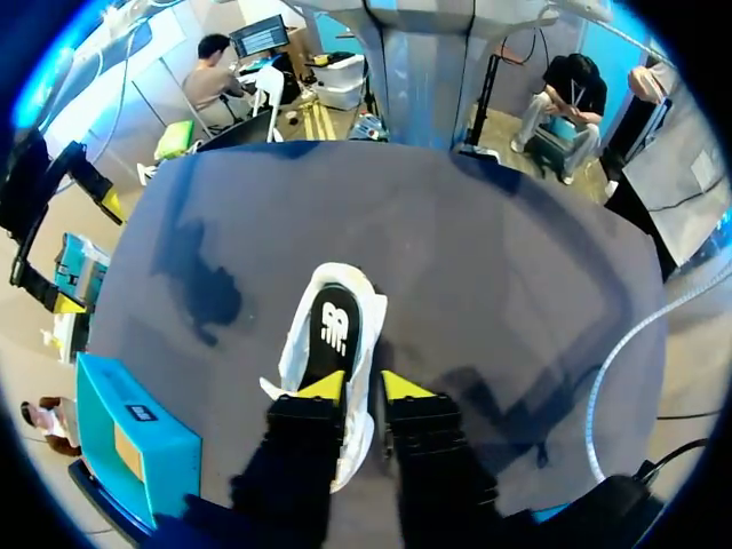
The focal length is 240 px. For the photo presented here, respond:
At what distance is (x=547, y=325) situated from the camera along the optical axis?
0.29 meters

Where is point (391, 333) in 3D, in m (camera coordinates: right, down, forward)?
(0.037, 0.071, 0.318)

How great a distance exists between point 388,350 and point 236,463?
0.32 metres

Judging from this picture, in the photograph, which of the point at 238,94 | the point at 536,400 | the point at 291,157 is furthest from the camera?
the point at 238,94

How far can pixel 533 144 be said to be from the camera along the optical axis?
1.30 metres

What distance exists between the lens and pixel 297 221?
398mm

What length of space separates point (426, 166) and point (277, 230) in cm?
29.7

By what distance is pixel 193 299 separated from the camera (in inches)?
14.67

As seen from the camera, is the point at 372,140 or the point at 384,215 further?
the point at 372,140

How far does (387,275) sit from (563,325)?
11.90 inches

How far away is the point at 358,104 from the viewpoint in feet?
5.62

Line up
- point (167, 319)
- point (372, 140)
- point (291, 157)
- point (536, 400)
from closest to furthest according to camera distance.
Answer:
point (536, 400)
point (167, 319)
point (291, 157)
point (372, 140)

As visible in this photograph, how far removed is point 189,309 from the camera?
0.37 meters

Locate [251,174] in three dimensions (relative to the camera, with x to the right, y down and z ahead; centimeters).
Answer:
(-25.3, -23.7, 46.3)

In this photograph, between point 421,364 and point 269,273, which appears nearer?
point 421,364

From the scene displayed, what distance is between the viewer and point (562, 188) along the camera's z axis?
0.37 metres

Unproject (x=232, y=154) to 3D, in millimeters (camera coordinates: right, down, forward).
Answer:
(-345, -330, 506)

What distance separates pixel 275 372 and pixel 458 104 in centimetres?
84.1

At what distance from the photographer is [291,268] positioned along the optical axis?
0.37 metres

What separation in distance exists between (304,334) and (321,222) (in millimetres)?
203

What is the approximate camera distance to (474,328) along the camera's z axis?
1.003ft

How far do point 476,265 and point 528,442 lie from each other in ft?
0.95

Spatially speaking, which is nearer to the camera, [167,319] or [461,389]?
[461,389]
